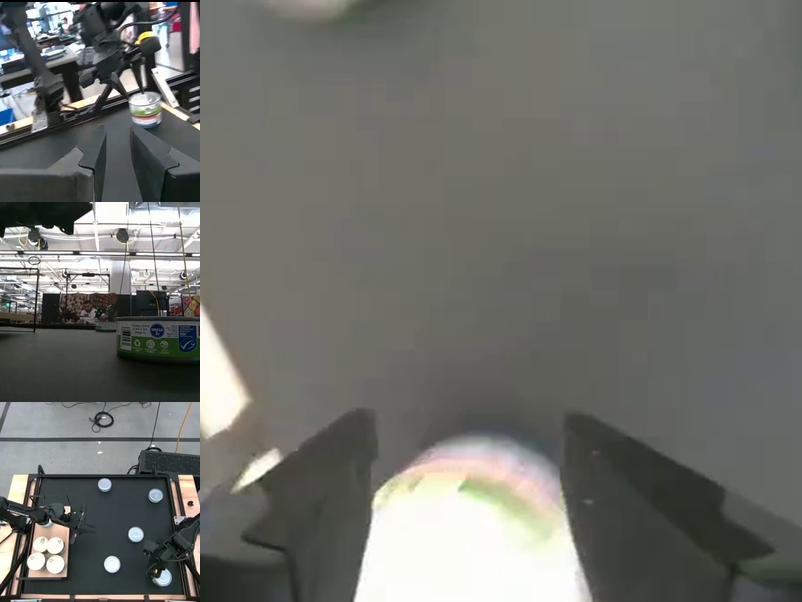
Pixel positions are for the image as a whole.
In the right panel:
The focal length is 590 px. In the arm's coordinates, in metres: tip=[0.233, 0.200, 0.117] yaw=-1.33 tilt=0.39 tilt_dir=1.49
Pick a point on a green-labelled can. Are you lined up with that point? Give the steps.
Green-labelled can: at (459, 500)
Spot straight below the gripper: (567, 307)
Error right in the picture: about -0.021 m
Error up in the picture: about -0.049 m
Picture right, in the arm's axes = (cos(yaw), sin(yaw)) = (cos(-1.33), sin(-1.33)) = (0.238, -0.971)
Picture up, in the arm's axes = (-sin(yaw), cos(yaw)) = (0.971, 0.238)
Move = error right * picture right + error up * picture up = -0.021 * (0.238, -0.971) + (-0.049) * (0.971, 0.238) = (-0.053, 0.009) m
New position = tip + move = (0.233, 0.200) + (-0.053, 0.009) = (0.180, 0.209) m
Distance to move = sqrt((-0.053)^2 + 0.009^2) = 0.054 m
Lined up (within 0.02 m)? 0.054 >= 0.02, so no
